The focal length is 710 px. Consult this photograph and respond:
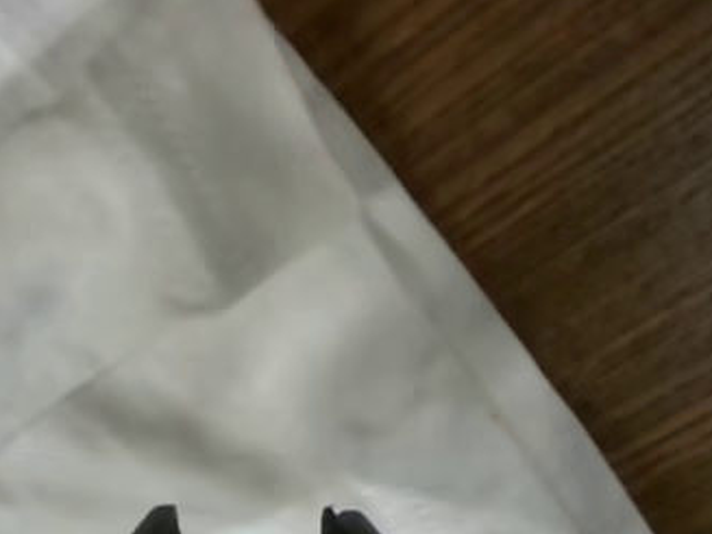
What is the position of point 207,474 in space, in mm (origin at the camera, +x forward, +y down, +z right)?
(120, 36, -26)

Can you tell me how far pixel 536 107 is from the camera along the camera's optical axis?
4.12 inches

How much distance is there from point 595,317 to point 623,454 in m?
0.024

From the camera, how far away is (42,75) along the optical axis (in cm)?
10.5

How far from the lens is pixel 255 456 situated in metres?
0.119

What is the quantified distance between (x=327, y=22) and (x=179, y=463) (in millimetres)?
76

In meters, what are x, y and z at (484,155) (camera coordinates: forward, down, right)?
(0.106, -0.016, 0.018)

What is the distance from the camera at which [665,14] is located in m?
0.102

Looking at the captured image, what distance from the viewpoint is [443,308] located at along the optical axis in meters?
0.112

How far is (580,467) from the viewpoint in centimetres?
11.8

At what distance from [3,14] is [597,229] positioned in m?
0.095

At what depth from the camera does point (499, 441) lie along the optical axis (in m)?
0.117

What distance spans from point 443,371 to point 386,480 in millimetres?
22

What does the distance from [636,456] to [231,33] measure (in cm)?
9.0

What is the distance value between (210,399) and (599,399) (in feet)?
0.204

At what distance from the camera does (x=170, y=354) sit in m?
0.115

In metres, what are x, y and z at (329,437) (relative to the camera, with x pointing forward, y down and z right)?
(0.118, 0.028, -0.005)

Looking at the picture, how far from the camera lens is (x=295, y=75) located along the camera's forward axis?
4.06 inches
